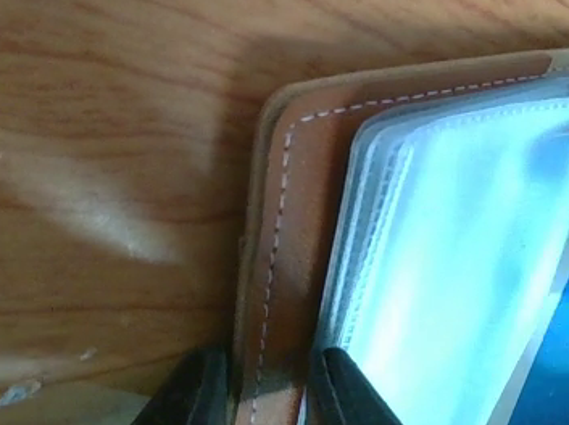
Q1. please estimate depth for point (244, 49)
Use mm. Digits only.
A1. 75

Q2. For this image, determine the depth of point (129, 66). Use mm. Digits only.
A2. 67

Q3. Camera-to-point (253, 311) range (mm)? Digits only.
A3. 91

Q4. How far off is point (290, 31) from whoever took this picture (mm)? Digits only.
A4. 77

